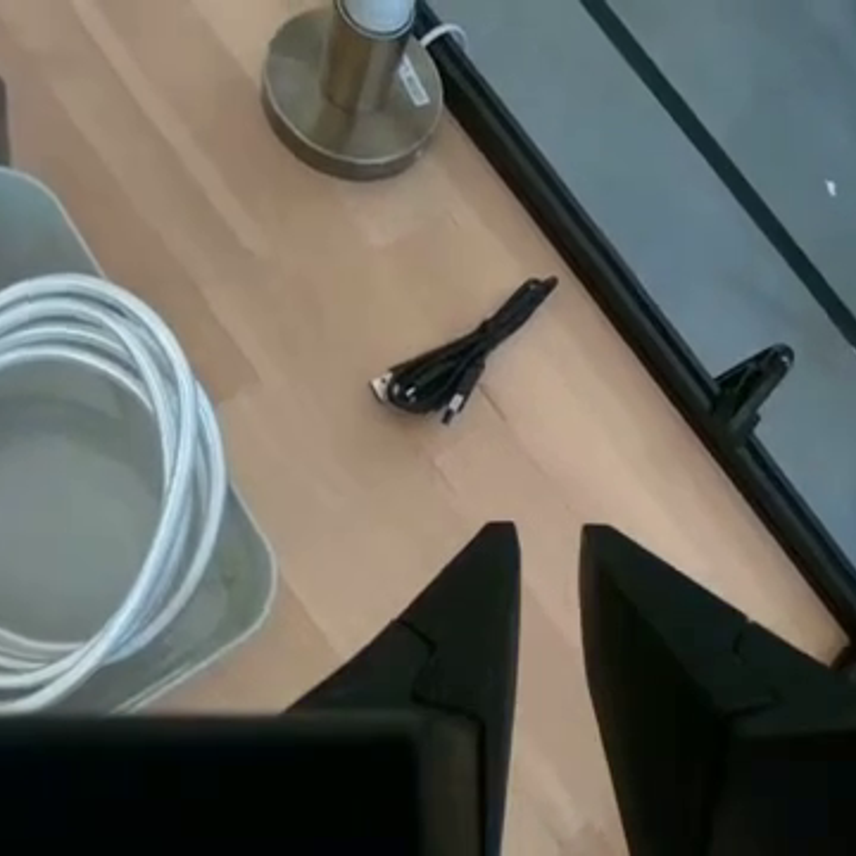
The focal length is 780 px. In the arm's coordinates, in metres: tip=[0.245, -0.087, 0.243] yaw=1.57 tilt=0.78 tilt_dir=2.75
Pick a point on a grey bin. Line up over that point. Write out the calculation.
Grey bin: at (39, 486)
Where the gripper would land: (296, 657)
Gap right in the picture ≈ -0.111 m
Gap up in the picture ≈ 0.065 m
Picture right, in the arm's axes = (cos(yaw), sin(yaw)) = (cos(1.57), sin(1.57)) = (0.001, 1.000)
Picture up, in the arm's axes = (-sin(yaw), cos(yaw)) = (-1.000, 0.001)
Move = gap right × picture right + gap up × picture up = -0.111 × (0.001, 1.000) + 0.065 × (-1.000, 0.001) = (-0.065, -0.111) m
Target = tip + move = (0.245, -0.087) + (-0.065, -0.111) = (0.180, -0.198) m
Distance to move = √((-0.065)² + (-0.111)²) = 0.129 m
Already lined up (within 0.02 m)? 0.129 ≥ 0.02, so no
